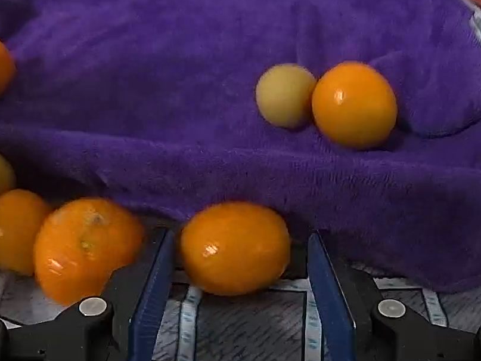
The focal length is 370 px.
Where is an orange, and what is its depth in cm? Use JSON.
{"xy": [235, 247], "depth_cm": 10.8}
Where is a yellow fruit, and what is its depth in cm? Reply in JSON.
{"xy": [285, 94], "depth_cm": 15.0}
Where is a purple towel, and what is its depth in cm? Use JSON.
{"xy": [173, 25], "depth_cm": 22.4}
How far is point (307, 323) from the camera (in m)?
0.11
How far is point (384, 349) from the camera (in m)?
0.07
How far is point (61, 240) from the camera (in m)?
0.11
